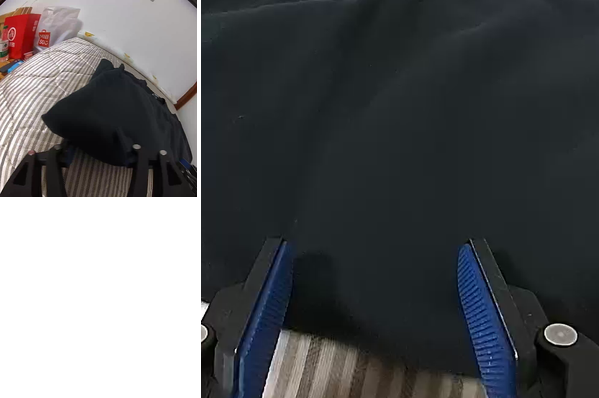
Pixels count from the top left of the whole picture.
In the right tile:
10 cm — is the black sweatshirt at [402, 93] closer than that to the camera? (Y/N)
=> N
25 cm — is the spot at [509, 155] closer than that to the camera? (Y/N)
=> Y
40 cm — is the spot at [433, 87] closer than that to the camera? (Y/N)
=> Y
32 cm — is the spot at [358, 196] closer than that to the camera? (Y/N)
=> Y
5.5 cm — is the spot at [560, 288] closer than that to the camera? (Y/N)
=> N
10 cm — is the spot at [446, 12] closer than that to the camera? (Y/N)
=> N
